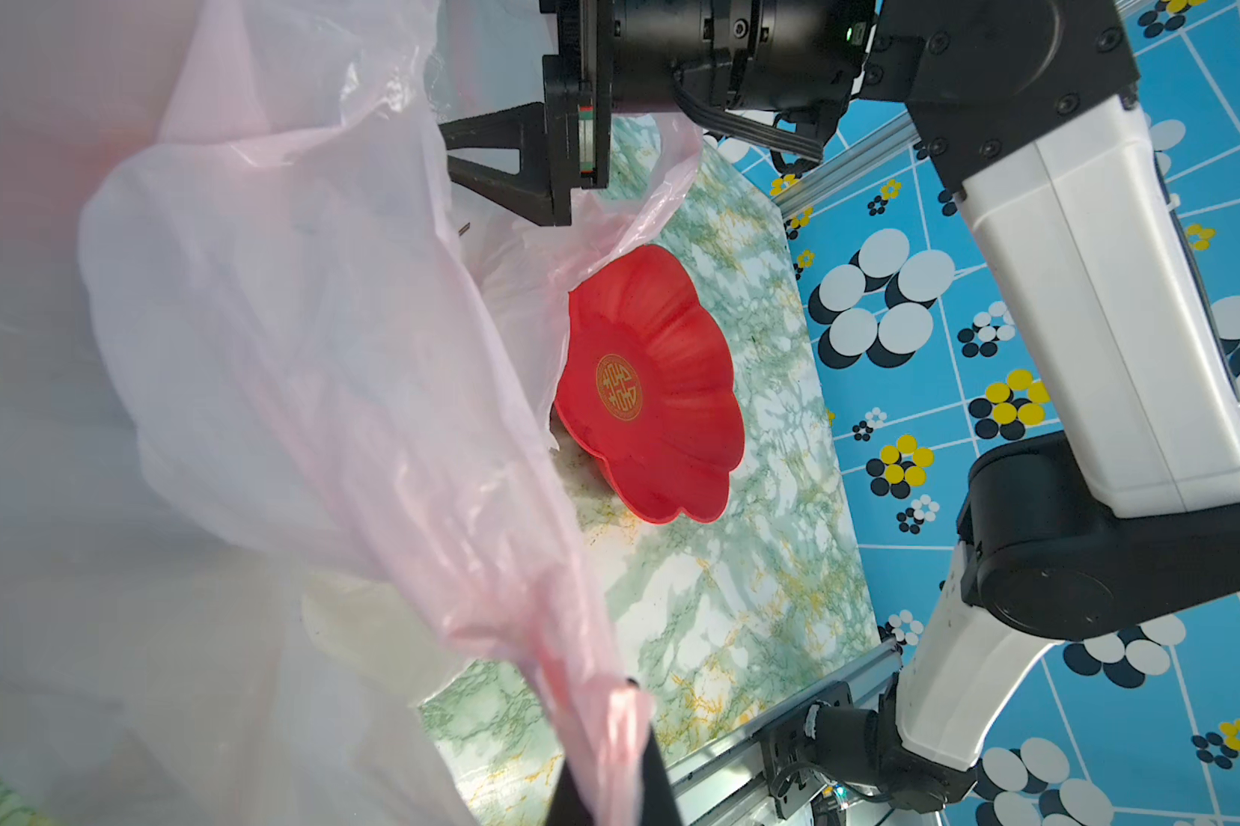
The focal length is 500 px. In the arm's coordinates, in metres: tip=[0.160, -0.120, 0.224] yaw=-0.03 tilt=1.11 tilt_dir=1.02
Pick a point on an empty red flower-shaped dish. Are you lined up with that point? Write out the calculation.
Empty red flower-shaped dish: pixel (653, 390)
Going straight down, the gripper lands at: (274, 683)
Error right in the image ~ 0.270 m
Error up in the image ~ 0.234 m
Image right, in the arm's axes = (cos(yaw), sin(yaw)) = (cos(-0.03), sin(-0.03)) = (1.000, -0.030)
Image up, in the arm's axes = (-sin(yaw), cos(yaw)) = (0.030, 1.000)
Move = error right * image right + error up * image up = 0.270 * (1.000, -0.030) + 0.234 * (0.030, 1.000) = (0.277, 0.226) m
Target = tip + move = (0.160, -0.120) + (0.277, 0.226) = (0.437, 0.106) m
Length of the move = sqrt(0.277**2 + 0.226**2) = 0.357 m
Lined up (within 0.02 m)? 0.357 >= 0.02, so no
